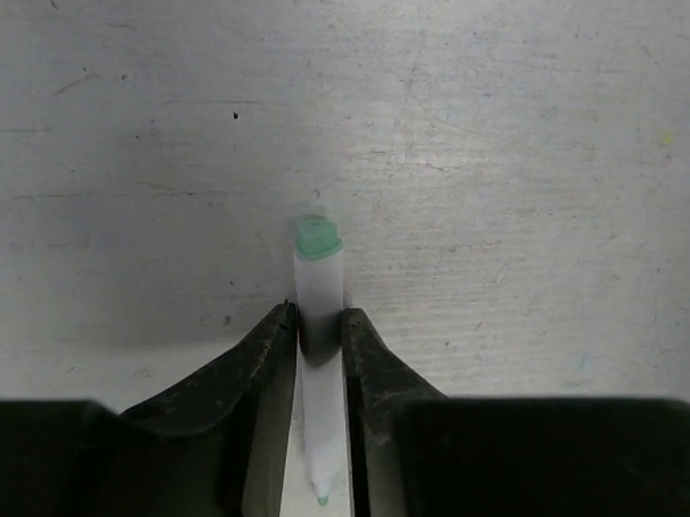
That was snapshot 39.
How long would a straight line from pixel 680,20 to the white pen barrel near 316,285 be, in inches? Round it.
4in
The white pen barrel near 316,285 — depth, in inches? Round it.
6in
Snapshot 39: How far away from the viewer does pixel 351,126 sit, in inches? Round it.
5in
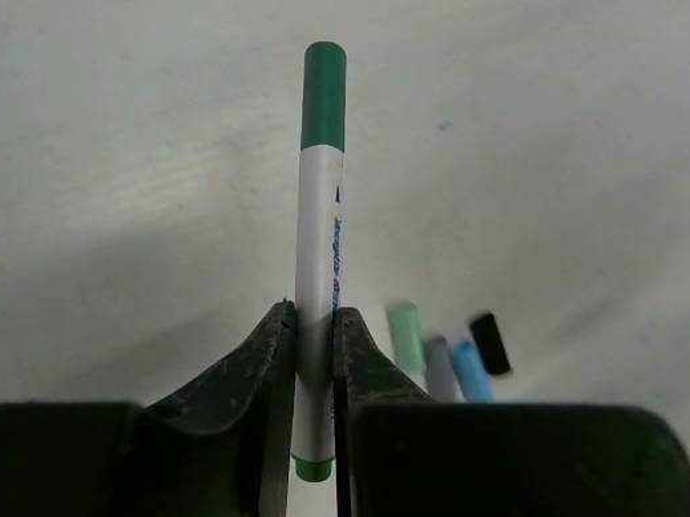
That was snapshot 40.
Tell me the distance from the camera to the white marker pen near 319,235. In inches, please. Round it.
6in
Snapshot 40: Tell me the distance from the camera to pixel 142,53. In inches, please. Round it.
8in
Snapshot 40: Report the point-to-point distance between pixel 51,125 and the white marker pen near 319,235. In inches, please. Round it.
5in
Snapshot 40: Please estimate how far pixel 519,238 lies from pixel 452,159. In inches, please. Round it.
2in
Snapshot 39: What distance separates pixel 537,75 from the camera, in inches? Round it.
5in
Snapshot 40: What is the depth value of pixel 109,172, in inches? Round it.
8in
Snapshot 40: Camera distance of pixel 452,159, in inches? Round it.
10in
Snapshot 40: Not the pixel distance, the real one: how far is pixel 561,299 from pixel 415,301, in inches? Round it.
3in
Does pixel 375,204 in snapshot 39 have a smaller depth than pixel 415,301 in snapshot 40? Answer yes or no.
Yes
